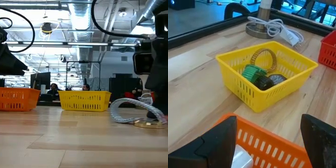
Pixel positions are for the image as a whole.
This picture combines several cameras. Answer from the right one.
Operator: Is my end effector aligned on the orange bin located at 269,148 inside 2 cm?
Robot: nope
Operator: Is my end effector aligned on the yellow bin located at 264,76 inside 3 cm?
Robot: yep
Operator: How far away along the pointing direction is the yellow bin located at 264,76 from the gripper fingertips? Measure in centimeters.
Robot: 18.3 cm
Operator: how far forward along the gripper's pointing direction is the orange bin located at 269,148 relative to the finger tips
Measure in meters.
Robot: 0.043 m
